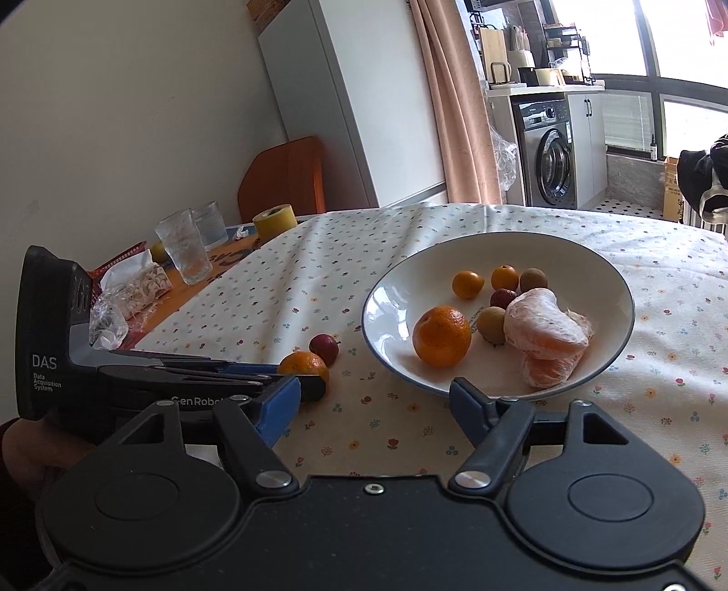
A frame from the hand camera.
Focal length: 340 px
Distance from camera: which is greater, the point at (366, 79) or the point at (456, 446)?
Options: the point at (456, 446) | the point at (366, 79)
the point at (366, 79)
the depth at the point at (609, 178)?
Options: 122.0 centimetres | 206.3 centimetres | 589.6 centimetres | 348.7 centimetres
206.3 centimetres
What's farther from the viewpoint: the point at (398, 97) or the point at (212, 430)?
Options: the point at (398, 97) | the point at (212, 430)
the point at (398, 97)
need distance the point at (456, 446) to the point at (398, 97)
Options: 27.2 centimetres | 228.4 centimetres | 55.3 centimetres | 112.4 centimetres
112.4 centimetres
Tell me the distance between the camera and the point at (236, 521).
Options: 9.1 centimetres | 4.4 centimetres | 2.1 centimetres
4.4 centimetres
